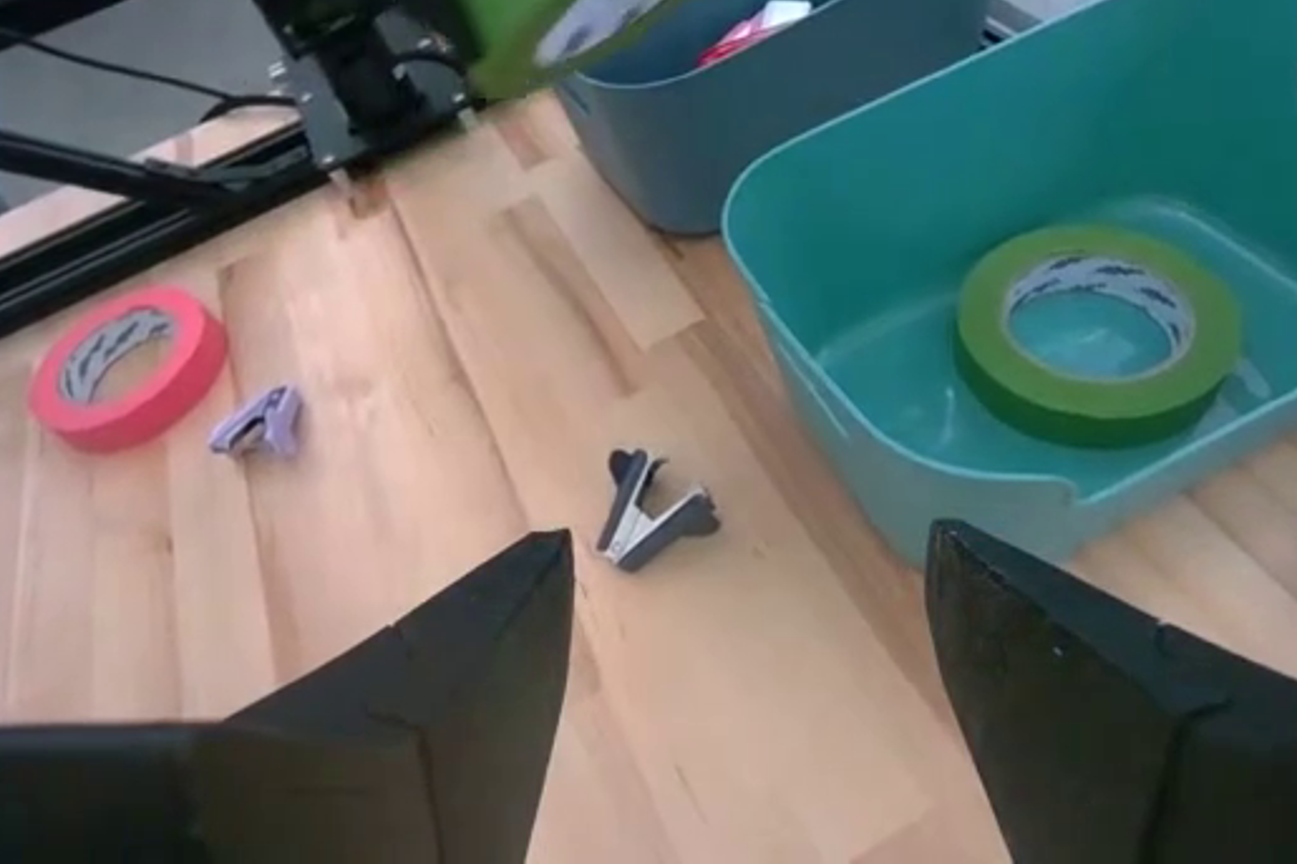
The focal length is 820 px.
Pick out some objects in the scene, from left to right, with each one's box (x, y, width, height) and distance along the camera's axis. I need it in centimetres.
red tape roll: [28, 287, 199, 166], 51.2 cm
purple staple remover: [209, 385, 93, 71], 45.9 cm
red and white packet: [698, 0, 115, 68], 55.4 cm
green tape roll: [957, 224, 285, 224], 36.3 cm

